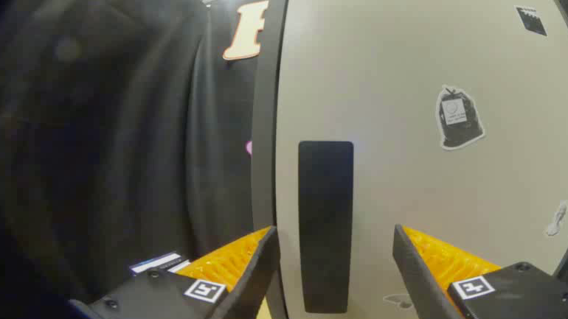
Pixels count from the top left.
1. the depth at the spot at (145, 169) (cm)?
~73.8 centimeters.
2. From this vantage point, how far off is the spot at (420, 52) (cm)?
~14.2 centimeters.
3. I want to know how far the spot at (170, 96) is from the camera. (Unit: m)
~0.811 meters.
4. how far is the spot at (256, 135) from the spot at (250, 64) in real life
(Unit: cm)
~66.4 centimeters.
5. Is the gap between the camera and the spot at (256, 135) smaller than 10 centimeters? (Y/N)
N.
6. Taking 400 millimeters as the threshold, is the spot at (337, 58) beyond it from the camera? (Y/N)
N.
